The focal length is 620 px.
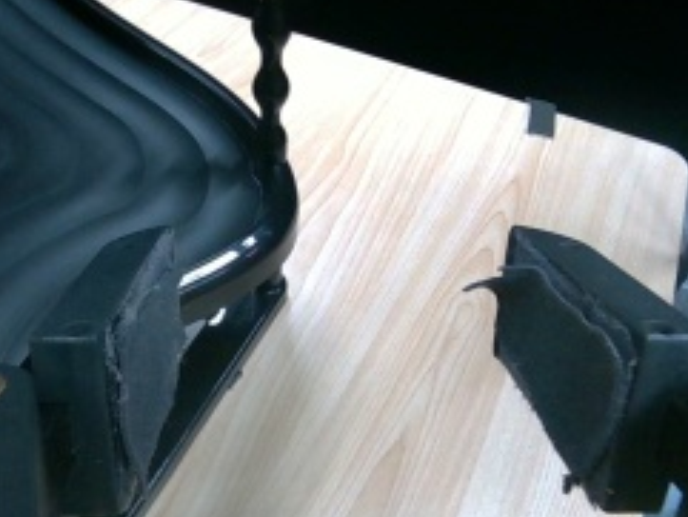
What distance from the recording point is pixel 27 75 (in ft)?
0.839

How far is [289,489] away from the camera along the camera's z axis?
0.298 m

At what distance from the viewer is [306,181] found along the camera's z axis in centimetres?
44.5

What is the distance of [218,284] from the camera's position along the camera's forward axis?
9.59 inches

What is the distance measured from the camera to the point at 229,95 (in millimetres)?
296

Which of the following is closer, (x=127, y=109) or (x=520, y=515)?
(x=127, y=109)

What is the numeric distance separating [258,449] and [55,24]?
0.223 metres

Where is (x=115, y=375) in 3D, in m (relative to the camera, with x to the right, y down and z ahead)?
(-0.029, 0.015, 0.076)

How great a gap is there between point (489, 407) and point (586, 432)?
267 mm

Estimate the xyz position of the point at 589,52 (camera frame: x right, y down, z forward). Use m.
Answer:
(0.420, -0.353, 1.112)

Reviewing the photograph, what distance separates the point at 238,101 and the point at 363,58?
0.941 ft

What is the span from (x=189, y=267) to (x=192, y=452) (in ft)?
0.375

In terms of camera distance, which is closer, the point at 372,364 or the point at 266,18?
the point at 266,18

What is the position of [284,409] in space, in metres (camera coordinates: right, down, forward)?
(-0.032, 0.081, 0.326)

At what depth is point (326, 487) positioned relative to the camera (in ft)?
0.991

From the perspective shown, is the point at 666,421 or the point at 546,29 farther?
the point at 546,29

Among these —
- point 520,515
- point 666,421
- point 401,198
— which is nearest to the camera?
point 666,421

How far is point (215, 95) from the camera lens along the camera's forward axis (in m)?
0.293

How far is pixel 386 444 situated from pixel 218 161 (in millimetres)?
166

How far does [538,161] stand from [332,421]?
27.1cm

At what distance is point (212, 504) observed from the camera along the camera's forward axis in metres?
0.290

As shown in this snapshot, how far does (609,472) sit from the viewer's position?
0.081m

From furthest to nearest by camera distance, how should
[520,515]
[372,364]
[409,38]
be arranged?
[409,38], [372,364], [520,515]
